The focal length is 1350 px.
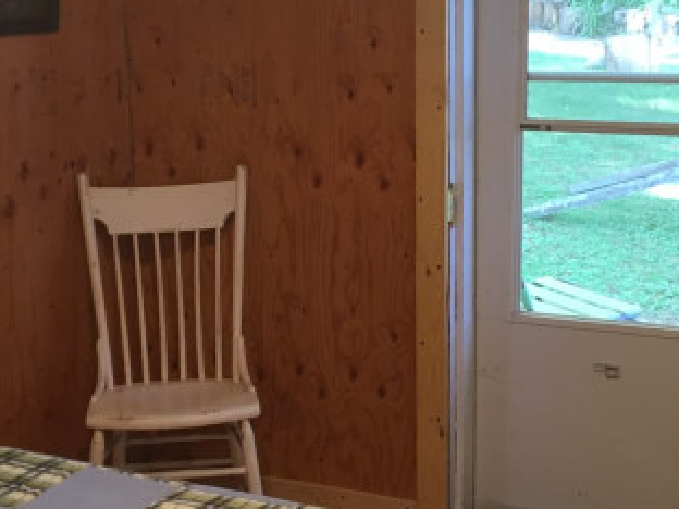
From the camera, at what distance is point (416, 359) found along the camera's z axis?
3727mm

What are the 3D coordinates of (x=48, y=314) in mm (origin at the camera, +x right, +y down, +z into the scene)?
(-815, 169, 3819)

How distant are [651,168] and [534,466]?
91cm

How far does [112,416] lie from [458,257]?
1.01 m

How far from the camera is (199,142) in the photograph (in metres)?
3.94

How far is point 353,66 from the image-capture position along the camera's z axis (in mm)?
3668

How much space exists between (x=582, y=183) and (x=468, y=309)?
0.47 m

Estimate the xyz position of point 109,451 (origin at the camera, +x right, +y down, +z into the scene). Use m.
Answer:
(-0.65, 0.56, 3.86)

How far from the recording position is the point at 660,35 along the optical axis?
11.2 ft

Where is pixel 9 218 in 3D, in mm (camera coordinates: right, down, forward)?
(-879, -95, 3637)

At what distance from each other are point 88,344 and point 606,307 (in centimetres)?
151

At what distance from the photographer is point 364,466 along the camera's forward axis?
12.7 feet

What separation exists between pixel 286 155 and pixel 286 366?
0.62m

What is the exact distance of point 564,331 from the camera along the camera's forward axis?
3.67 meters

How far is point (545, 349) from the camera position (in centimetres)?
371

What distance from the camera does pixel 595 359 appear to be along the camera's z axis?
3646 mm

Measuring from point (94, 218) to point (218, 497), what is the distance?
5.05ft

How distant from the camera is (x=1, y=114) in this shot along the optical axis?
358cm

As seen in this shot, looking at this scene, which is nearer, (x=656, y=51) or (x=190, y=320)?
(x=656, y=51)
